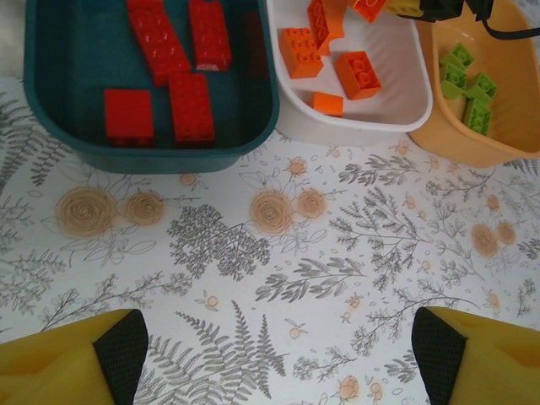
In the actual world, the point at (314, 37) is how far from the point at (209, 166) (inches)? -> 8.5 inches
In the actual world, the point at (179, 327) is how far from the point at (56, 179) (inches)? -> 5.7 inches
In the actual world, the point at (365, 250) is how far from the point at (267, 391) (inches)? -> 6.0 inches
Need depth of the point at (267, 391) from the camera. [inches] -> 9.9 inches
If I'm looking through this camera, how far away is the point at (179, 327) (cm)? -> 24.3 centimeters
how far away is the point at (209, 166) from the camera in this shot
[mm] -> 254 millimeters
